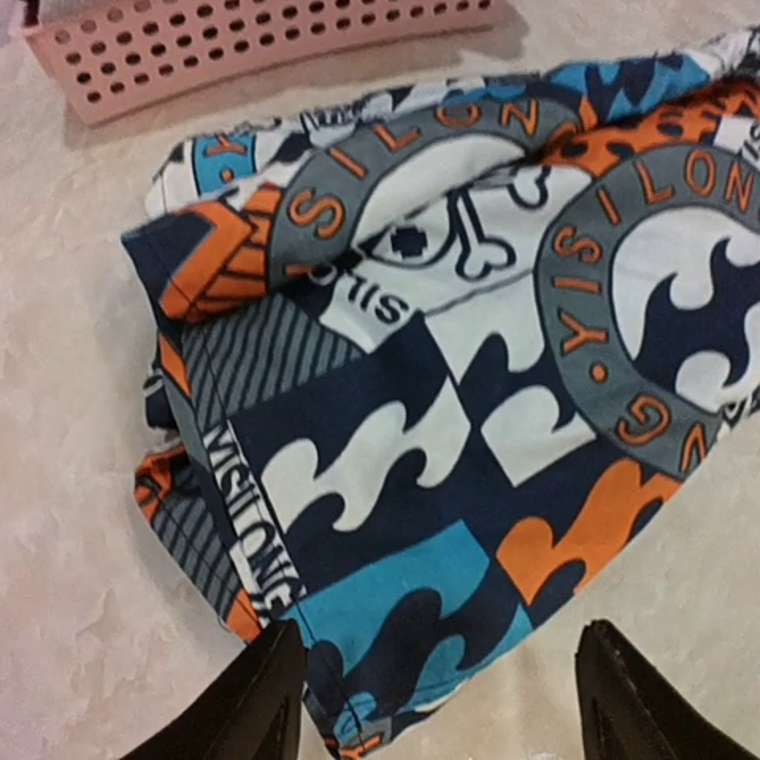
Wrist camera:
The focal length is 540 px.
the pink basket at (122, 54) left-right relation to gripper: left
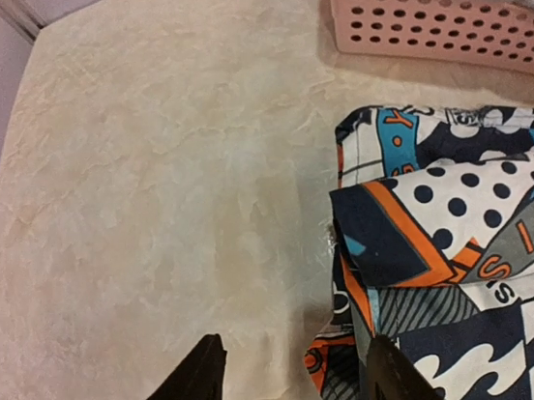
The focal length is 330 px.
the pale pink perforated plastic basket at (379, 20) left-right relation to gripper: right
